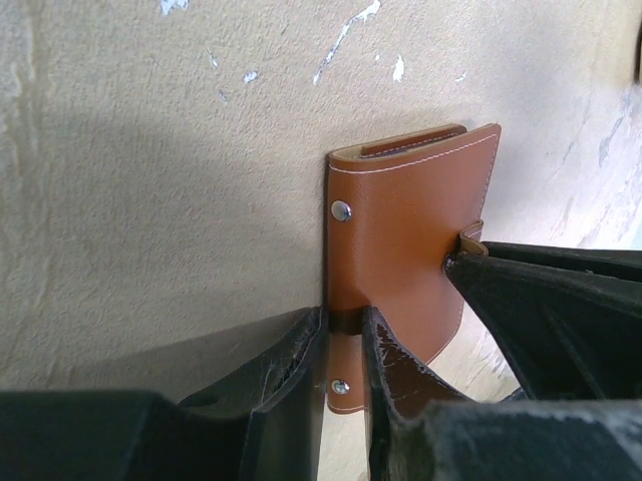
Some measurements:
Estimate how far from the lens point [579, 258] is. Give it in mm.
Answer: Its depth is about 135 millimeters.
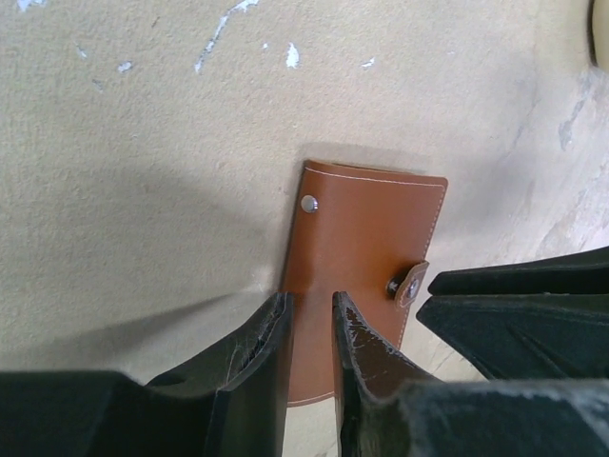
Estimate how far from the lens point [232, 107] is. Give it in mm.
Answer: Its depth is about 130 millimeters.
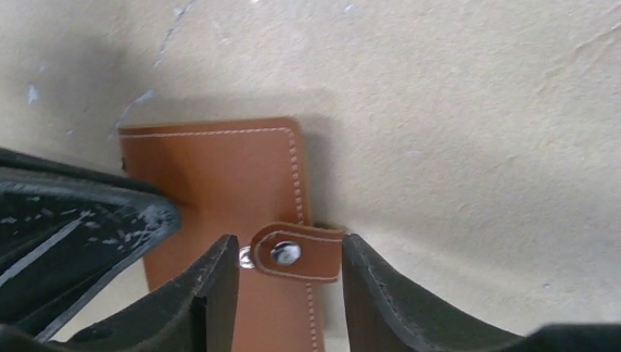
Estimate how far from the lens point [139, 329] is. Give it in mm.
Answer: Its depth is about 74 millimeters.
